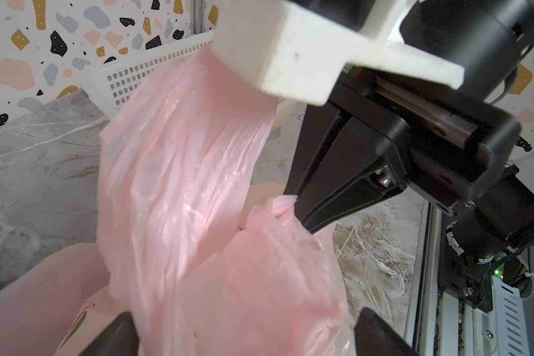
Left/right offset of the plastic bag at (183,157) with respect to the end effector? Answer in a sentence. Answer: The side offset from the fingertips to the plastic bag at (183,157) works out to 22 mm to the left.
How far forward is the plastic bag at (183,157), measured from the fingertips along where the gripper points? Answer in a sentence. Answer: Depth-wise, along the approach, the plastic bag at (183,157) lies in front of the fingers by 22 mm.
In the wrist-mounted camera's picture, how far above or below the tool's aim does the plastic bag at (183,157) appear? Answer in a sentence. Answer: The end-effector-frame vertical offset from the gripper line to the plastic bag at (183,157) comes out to 50 mm up.
